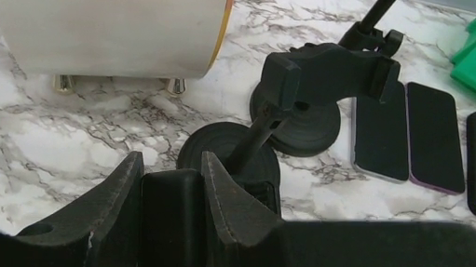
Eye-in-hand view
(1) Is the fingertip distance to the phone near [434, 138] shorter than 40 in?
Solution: Yep
